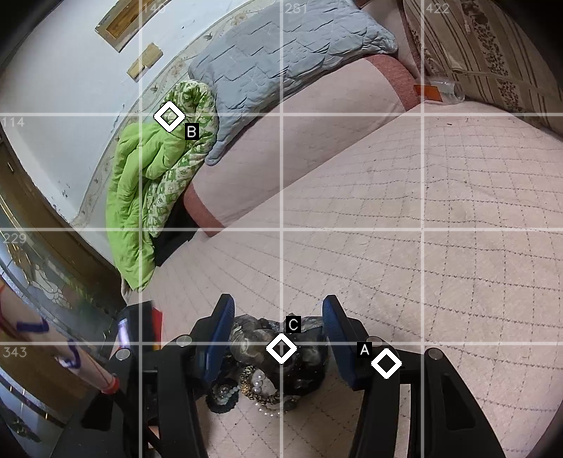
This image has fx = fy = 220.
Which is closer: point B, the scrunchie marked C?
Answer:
scrunchie marked C
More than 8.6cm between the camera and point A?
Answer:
no
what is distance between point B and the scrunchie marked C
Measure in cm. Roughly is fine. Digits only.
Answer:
67
